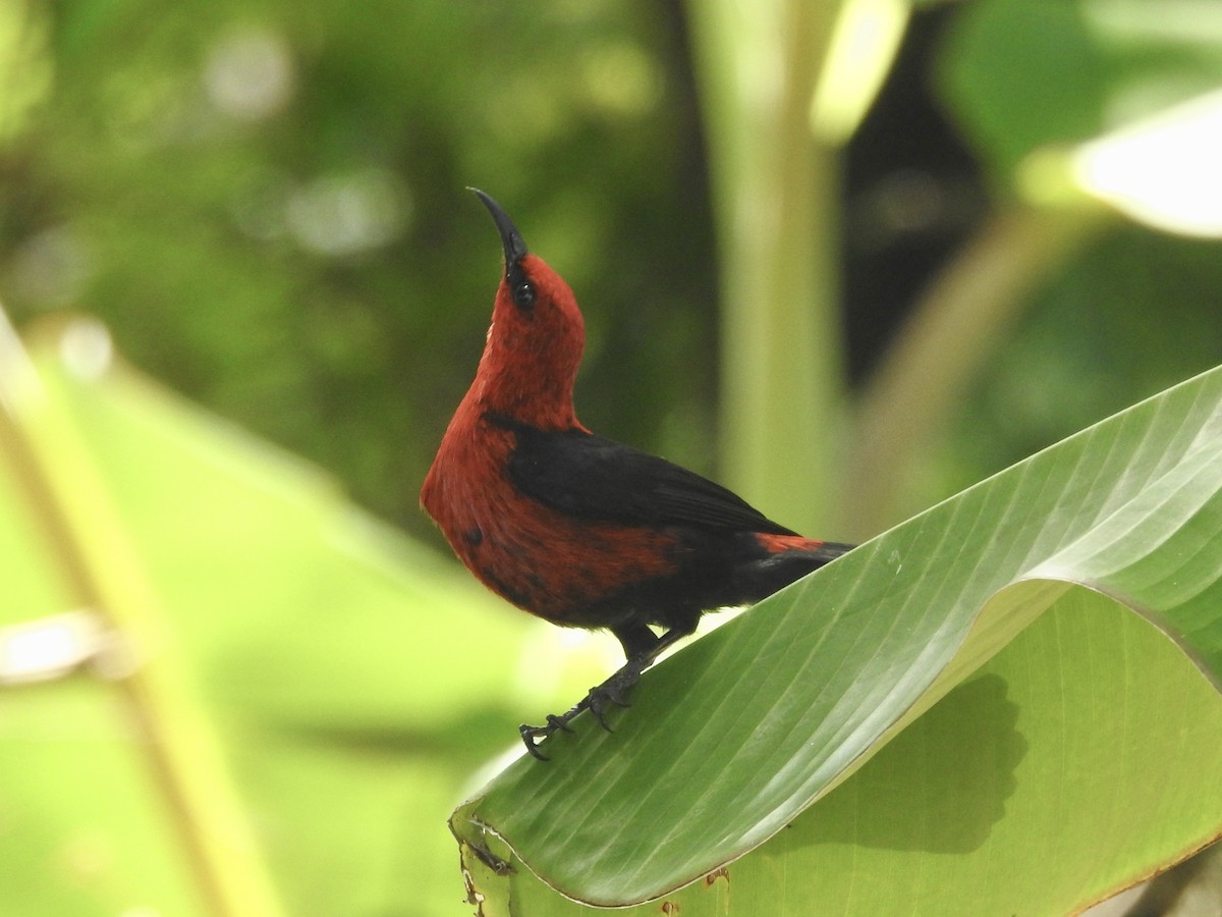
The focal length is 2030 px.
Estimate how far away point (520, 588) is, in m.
0.439
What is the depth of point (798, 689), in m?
0.389
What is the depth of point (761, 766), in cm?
38.2
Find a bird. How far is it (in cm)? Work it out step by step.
Location: (587, 496)
Edge pixels: (469, 189), (684, 634)
Apparent span = sqrt((684 - 469)**2 + (634 - 189)**2) = 494 px
Real span ~ 10.7 cm
Distance from the camera = focal length * real span / apparent span = 2030 * 10.7 / 494 = 44.0 cm
